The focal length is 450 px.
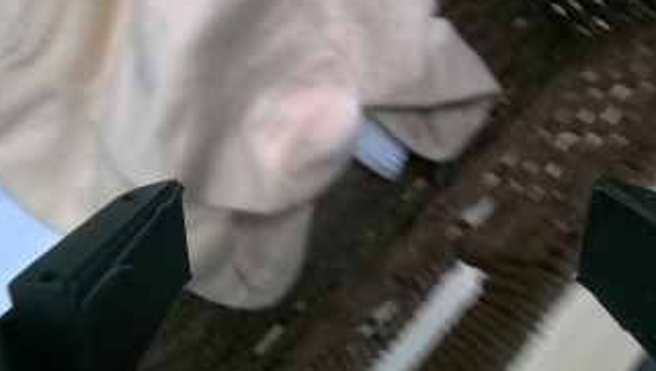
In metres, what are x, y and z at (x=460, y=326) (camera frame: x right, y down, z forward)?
(0.038, 0.041, 0.129)

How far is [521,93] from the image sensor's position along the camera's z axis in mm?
230

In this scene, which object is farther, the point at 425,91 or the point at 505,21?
the point at 505,21

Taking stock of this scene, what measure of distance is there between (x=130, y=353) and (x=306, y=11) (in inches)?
5.97

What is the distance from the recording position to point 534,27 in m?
0.235

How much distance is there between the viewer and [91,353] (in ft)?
0.204

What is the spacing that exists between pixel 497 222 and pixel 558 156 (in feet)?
0.114

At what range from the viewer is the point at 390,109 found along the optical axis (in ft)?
0.636

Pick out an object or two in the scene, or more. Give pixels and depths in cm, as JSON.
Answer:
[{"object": "beige cloth", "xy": [212, 78], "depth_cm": 16.6}]

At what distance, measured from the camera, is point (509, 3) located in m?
0.232

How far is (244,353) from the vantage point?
0.639 ft

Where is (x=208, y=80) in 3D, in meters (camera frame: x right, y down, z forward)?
(-0.045, -0.039, 0.165)

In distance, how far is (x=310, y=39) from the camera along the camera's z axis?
0.186 meters

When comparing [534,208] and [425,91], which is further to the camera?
[425,91]

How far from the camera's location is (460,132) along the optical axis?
207 mm

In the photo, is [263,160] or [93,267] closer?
[93,267]

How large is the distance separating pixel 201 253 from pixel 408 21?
13.0cm

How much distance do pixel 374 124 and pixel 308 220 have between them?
52 mm
